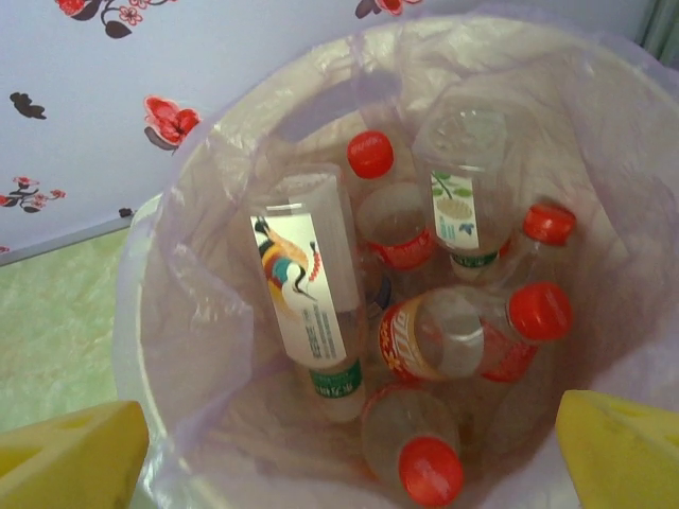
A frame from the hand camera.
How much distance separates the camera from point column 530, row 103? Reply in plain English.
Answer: That's 8.1 in.
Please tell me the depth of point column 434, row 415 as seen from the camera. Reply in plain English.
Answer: I'd estimate 9.7 in.
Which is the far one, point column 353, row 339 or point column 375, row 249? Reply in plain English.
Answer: Farther: point column 375, row 249
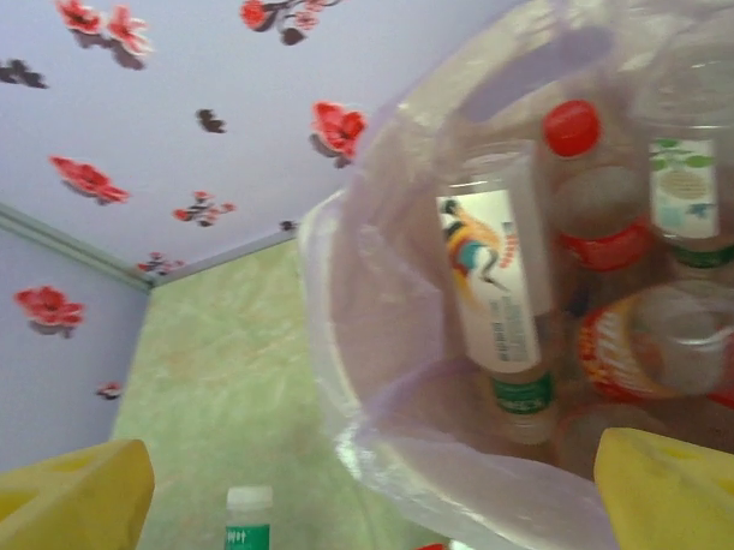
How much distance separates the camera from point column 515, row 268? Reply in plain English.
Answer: That's 9.9 in.
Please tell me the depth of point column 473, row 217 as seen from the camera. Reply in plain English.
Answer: I'd estimate 9.7 in.
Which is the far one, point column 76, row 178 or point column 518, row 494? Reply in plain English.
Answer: Farther: point column 76, row 178
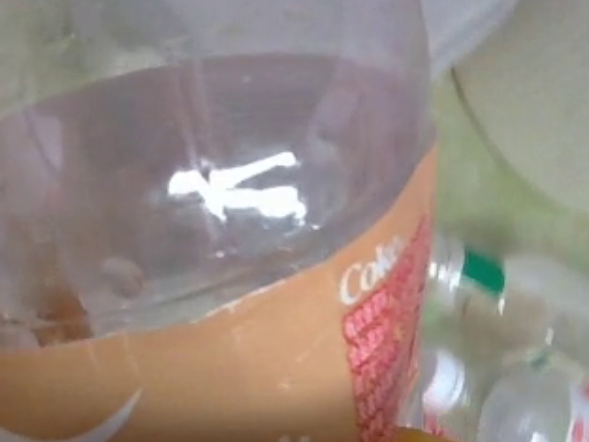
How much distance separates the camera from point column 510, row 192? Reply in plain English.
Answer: That's 20.6 in.
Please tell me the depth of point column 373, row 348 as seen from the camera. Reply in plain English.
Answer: I'd estimate 2.5 in.
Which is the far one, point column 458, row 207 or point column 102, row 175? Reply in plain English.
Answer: Farther: point column 458, row 207
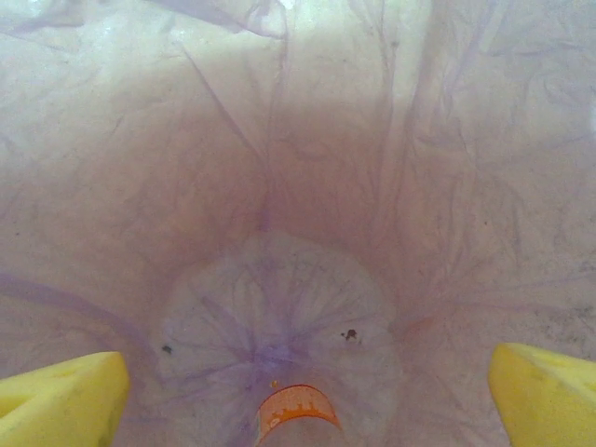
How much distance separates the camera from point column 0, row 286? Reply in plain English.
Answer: That's 6.5 in.
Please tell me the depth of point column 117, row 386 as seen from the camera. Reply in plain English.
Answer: I'd estimate 3.6 in.
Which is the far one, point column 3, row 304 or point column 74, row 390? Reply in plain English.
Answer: Farther: point column 3, row 304
